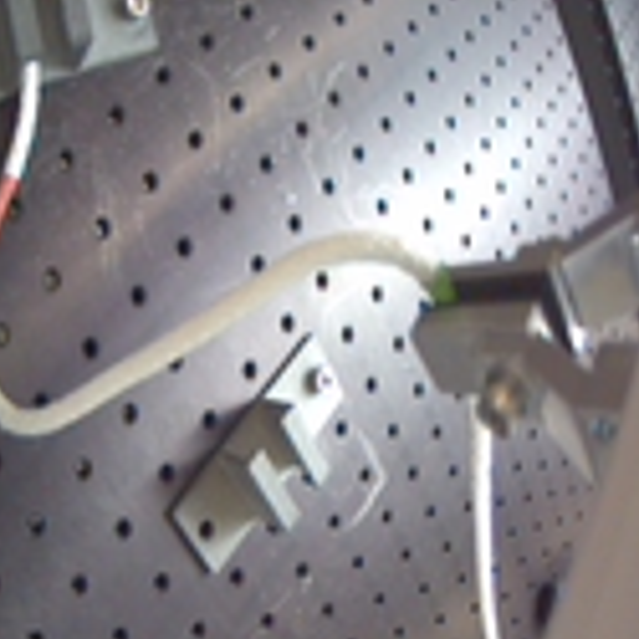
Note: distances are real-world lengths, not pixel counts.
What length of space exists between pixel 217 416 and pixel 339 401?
0.211 ft

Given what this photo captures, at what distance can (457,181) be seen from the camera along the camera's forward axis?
0.31 meters

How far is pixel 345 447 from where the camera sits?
0.860 ft

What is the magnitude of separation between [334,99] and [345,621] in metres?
0.20

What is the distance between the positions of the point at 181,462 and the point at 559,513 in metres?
0.31

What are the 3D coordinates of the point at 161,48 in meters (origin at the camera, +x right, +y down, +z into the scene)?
(-0.066, -0.084, 0.206)

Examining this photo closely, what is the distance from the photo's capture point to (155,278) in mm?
207

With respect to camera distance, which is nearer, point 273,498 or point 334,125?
point 273,498

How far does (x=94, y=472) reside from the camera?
7.54 inches

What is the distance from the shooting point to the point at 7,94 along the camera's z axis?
165 millimetres

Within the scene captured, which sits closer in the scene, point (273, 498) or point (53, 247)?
point (53, 247)

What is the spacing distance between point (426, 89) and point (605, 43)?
304 millimetres

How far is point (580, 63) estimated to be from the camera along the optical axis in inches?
18.20

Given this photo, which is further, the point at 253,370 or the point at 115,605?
the point at 253,370

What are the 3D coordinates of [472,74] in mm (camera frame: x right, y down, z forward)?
(98, -118, 322)

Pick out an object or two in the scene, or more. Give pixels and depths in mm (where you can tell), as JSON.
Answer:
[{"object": "black perforated board", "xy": [375, 125], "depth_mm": 274}, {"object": "fixture", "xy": [273, 467]}, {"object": "cable", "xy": [222, 314]}]

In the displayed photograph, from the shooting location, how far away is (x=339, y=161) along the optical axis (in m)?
0.26

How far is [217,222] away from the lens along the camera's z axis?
0.731 ft
